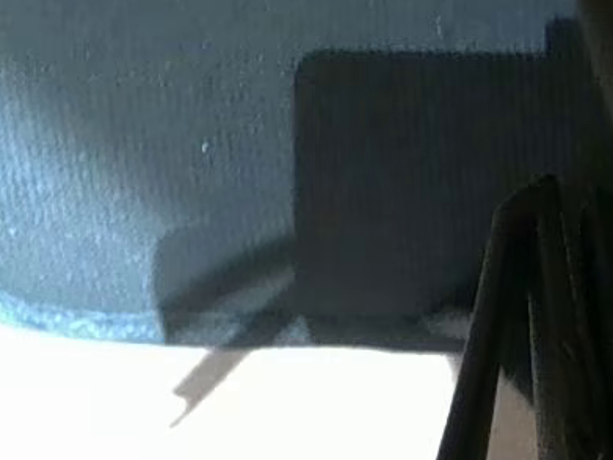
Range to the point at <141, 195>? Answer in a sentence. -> The distance from the camera to the point at <141, 195> comes out to 0.176 m.
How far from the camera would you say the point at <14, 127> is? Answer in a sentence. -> The point at <14, 127> appears at a camera distance of 0.180 m.
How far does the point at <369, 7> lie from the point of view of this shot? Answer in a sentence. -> The camera is separated from the point at <369, 7> by 0.160 m.
